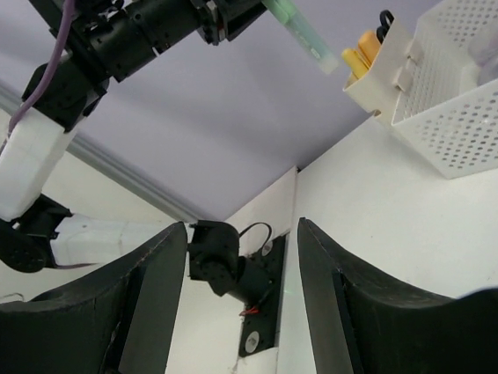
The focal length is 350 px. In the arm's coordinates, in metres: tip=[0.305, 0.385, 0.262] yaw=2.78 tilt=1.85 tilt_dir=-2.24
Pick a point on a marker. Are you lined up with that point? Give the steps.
Marker: pixel (301, 25)
Going straight down, the gripper lands: below the picture
Error right in the picture ≈ 0.087 m
Error up in the picture ≈ 0.276 m
Picture right, in the arm's axes = (cos(yaw), sin(yaw)) = (cos(2.78), sin(2.78)) = (-0.935, 0.354)
Picture up, in the arm's axes = (-sin(yaw), cos(yaw)) = (-0.354, -0.935)
Move = error right · picture right + error up · picture up = 0.087 · (-0.935, 0.354) + 0.276 · (-0.354, -0.935) = (-0.179, -0.227) m
New position = tip + move = (0.305, 0.385) + (-0.179, -0.227) = (0.126, 0.158) m
Length of the move = √((-0.179)² + (-0.227)²) = 0.289 m
Lined up (within 0.02 m)? 0.289 ≥ 0.02, so no
